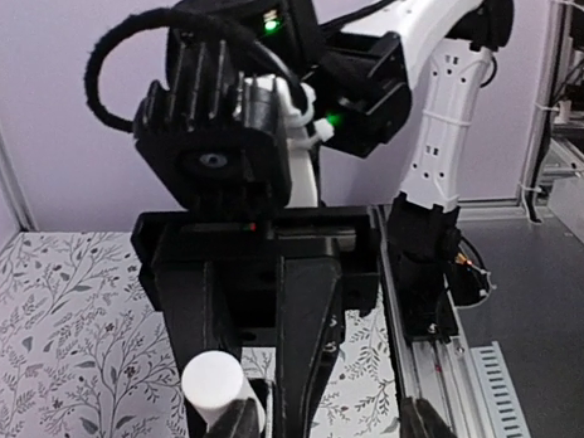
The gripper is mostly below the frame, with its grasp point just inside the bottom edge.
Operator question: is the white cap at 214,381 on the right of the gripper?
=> No
